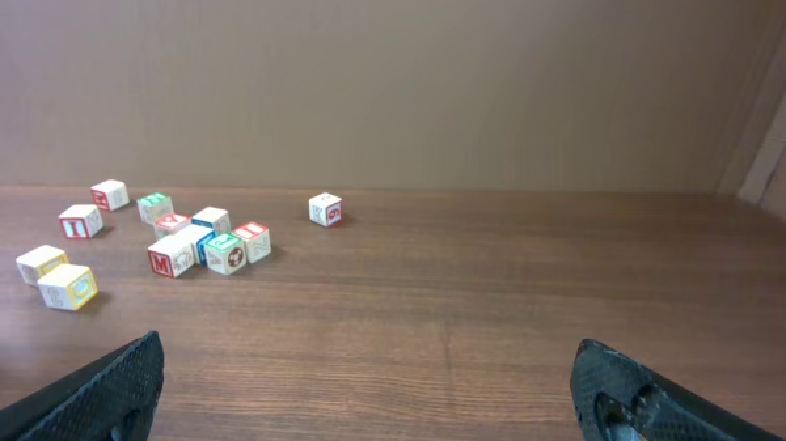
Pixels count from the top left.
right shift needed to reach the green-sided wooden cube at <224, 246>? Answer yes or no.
No

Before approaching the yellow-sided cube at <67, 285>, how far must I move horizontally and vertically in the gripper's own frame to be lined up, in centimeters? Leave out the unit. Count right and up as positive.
(-26.9, -15.0)

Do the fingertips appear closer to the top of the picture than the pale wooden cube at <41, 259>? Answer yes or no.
No

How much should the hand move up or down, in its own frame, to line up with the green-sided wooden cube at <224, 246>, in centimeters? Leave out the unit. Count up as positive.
-14.6

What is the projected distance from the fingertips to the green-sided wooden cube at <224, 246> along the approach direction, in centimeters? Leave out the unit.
30.0

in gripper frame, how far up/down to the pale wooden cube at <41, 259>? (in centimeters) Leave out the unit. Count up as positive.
-14.7

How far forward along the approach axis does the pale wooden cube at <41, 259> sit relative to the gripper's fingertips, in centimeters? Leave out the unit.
27.4

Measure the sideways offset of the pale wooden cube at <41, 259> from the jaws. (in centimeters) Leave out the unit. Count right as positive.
-31.8

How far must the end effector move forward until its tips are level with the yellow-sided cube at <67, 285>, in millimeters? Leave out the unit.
236

